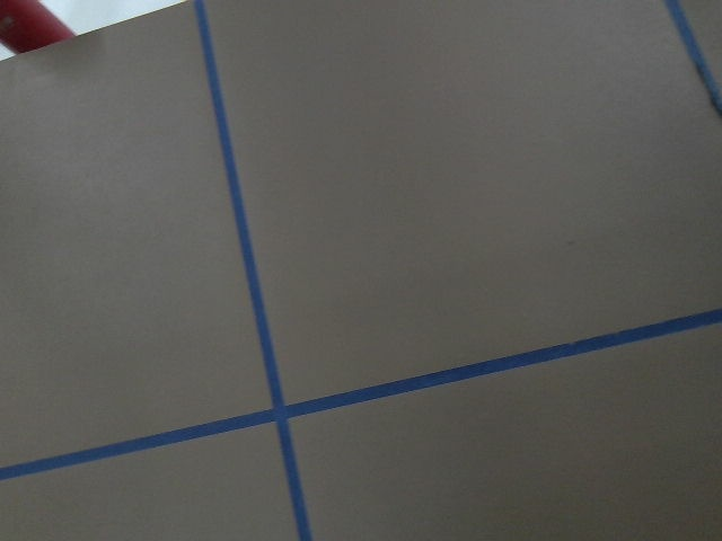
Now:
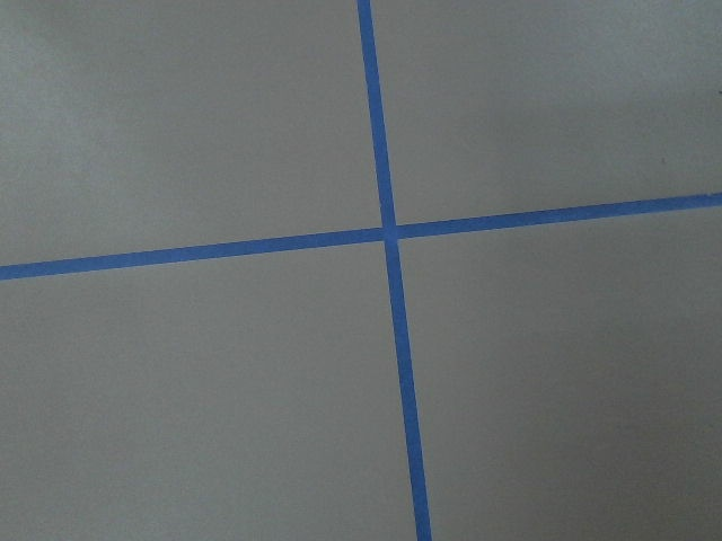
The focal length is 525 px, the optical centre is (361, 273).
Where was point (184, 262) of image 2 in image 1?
[110, 458]
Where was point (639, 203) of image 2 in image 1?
[505, 359]
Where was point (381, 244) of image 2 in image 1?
[273, 424]
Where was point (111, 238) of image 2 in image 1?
[52, 443]
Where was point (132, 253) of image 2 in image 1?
[69, 454]
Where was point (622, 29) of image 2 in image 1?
[472, 196]
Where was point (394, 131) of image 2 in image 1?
[277, 319]
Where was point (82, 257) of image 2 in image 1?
[31, 462]
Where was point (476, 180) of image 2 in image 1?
[353, 356]
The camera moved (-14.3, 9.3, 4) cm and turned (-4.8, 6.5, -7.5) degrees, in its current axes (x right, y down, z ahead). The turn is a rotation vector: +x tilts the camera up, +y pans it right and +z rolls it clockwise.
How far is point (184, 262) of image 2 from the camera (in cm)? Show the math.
In image 1: (110, 458)
Lens distortion: small
With the camera's turn undone = (110, 458) rotated by (4.8, -6.5, 7.5) degrees = (19, 381)
Disparity in x = 19 − 184 = -165 px
Pixels from centre = 19 − 361 = -342 px
Depth = (focal length × move right − pixels from centre × move ahead) / disparity = (525 × (-14.3) − (-342) × 4) / (-165) = (-7507.5 − (-1368)) / (-165) = -6139.5 / (-165) = 37.2 cm
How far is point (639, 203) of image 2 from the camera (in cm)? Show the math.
In image 1: (505, 359)
Lens distortion: small
With the camera's turn undone = (505, 359) rotated by (4.8, -6.5, 7.5) degrees = (432, 327)
Disparity in x = 432 − 639 = -207 px
Pixels from centre = 432 − 361 = 71 px
Depth = (focal length × move right − pixels from centre × move ahead) / disparity = (525 × (-14.3) − 71 × 4) / (-207) = (-7507.5 − 284) / (-207) = -7791.5 / (-207) = 37.6 cm
